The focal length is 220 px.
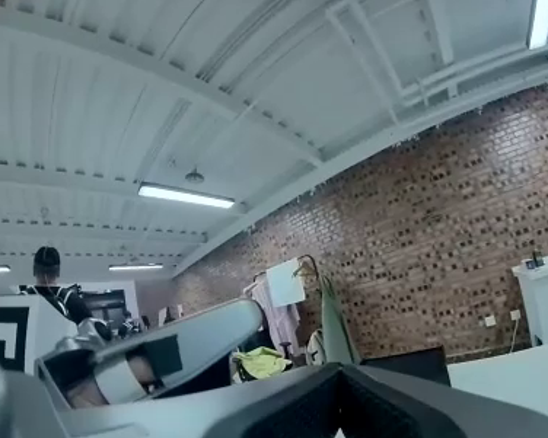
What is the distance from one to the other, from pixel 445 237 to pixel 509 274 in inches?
27.54

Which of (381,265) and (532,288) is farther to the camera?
(381,265)

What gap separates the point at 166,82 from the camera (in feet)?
5.207

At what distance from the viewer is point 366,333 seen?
6.769ft

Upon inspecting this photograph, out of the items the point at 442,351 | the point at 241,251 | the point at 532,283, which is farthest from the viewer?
the point at 241,251

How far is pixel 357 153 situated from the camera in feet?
8.133

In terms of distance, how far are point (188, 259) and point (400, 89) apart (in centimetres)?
540.5

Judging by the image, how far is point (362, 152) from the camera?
2.438 metres

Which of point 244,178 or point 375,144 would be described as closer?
point 375,144

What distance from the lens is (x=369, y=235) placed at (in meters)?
2.234

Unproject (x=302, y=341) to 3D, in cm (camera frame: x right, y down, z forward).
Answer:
(31.3, 163.3, 265.7)

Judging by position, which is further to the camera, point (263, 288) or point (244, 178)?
point (244, 178)

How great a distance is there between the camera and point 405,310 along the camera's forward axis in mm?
1797

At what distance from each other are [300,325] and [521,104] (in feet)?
12.102

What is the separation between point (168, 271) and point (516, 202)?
7.194 m

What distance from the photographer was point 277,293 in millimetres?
2541

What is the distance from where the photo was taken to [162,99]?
6.229ft

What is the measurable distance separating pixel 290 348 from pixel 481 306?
214.9 cm

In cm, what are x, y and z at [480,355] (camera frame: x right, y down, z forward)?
(181.4, 122.8, 115.7)

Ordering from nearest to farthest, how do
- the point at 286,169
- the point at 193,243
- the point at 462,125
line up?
the point at 462,125 → the point at 286,169 → the point at 193,243

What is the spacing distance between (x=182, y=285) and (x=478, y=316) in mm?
6173

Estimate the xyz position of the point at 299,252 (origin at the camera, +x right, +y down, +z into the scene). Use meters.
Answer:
(0.331, 0.446, 2.932)

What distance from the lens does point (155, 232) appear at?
4.341 m
